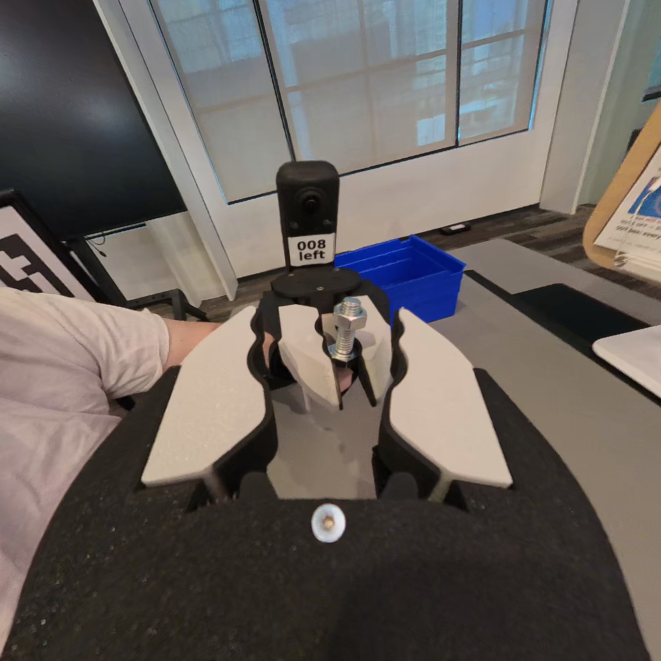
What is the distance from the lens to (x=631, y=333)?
390 millimetres

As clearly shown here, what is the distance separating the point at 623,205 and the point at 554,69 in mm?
3376

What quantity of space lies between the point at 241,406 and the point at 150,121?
2.65m

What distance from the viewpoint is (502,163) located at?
8.970 feet

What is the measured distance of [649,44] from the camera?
209.8 cm

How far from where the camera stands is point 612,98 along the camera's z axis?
7.432 feet

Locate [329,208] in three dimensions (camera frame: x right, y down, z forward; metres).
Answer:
(0.000, -0.093, 0.211)

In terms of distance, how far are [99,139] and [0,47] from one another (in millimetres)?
354

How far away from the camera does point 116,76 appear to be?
113.0 centimetres

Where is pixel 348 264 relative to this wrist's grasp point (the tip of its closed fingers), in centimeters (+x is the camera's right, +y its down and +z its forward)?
(4.1, -14.1, 49.2)

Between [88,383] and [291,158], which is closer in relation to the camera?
[88,383]

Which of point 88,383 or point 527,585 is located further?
point 88,383

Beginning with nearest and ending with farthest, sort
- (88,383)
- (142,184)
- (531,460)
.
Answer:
(531,460)
(88,383)
(142,184)

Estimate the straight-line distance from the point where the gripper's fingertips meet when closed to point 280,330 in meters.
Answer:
0.04

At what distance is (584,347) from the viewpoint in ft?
1.29

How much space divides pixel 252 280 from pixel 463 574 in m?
3.09

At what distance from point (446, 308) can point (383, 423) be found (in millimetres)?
477

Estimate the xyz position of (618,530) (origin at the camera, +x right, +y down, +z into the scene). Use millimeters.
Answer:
(240, 167, 231)

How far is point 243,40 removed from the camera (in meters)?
2.10

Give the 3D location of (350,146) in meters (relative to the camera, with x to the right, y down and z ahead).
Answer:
(0.189, -1.694, 2.553)

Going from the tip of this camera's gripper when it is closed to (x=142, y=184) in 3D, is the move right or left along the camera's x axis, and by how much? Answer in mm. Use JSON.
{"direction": "left", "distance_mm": 901}

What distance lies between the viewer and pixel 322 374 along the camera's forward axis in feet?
0.46

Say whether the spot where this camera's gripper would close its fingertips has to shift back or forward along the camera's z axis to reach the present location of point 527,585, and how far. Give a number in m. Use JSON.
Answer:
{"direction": "back", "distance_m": 0.101}

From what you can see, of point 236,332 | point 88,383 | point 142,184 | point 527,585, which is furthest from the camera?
point 142,184

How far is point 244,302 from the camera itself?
2.57 meters

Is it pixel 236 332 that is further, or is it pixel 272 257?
pixel 272 257

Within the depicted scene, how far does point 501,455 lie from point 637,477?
33.0 cm
